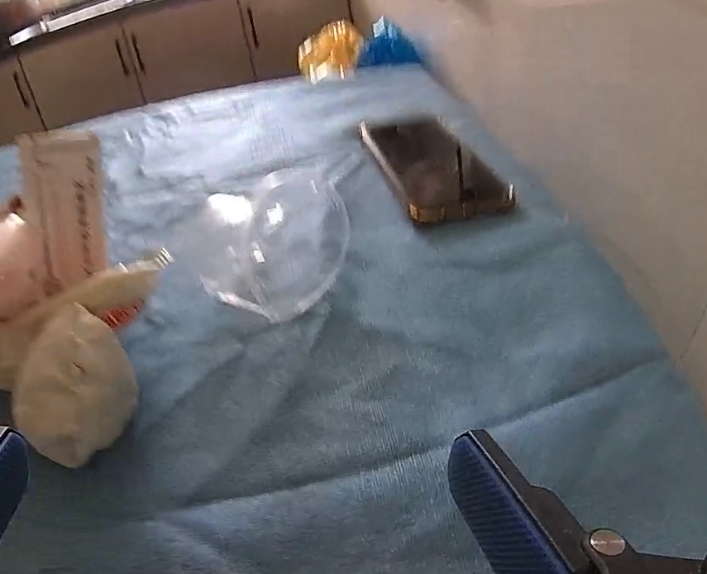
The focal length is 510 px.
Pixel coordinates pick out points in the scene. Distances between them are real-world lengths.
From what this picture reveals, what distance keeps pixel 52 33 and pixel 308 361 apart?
5.197ft

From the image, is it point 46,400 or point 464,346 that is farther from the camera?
point 464,346

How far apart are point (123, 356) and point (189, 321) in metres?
0.075

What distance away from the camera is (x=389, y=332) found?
0.266m

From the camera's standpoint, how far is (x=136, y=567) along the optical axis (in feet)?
0.544

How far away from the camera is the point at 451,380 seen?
23.8 cm

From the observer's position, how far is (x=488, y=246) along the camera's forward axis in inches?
12.47

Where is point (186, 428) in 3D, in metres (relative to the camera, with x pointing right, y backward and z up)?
(-0.077, -0.223, -0.068)

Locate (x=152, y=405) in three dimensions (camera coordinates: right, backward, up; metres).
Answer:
(-0.099, -0.234, -0.060)

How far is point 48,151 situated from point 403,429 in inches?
9.53

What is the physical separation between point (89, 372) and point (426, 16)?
87.1 centimetres

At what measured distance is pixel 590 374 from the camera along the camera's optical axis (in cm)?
23.2

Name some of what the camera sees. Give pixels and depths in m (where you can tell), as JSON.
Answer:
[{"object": "clear plastic bowl", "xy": [281, 243]}, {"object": "phone", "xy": [438, 181], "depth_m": 0.374}]

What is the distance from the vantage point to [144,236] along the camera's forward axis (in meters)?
0.356

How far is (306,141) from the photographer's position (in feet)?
1.524

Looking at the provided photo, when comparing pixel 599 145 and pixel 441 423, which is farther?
pixel 599 145

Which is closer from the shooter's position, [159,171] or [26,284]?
[26,284]

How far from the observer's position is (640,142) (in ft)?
1.309
